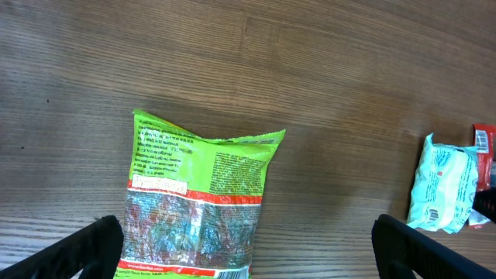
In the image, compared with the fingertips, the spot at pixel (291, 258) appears lower.
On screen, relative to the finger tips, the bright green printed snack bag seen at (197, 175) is higher.
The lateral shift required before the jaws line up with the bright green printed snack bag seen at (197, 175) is 4.6 centimeters to the left.
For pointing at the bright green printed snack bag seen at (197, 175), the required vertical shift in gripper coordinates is down.
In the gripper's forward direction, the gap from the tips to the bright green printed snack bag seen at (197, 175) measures 12.0 centimeters.
